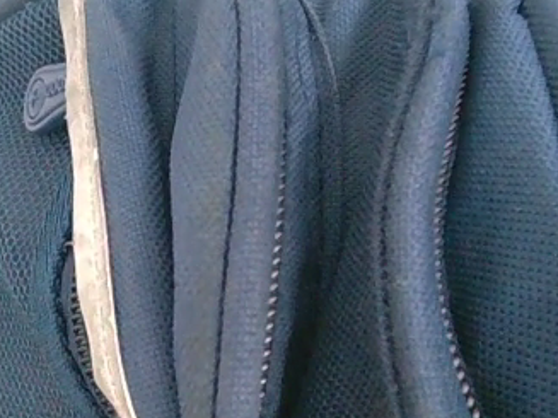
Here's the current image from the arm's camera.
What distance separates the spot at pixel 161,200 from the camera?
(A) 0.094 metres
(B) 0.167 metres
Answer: (A) 0.094 metres
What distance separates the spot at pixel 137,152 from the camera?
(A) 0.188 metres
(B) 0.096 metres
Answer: (B) 0.096 metres
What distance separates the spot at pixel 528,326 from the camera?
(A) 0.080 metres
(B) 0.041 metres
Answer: (A) 0.080 metres
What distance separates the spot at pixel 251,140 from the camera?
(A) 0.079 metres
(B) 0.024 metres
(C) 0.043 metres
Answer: (A) 0.079 metres
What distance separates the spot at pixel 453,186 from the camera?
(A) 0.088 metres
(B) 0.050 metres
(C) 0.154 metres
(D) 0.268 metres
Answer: (A) 0.088 metres
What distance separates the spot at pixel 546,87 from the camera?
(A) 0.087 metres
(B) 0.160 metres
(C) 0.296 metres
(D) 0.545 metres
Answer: (A) 0.087 metres
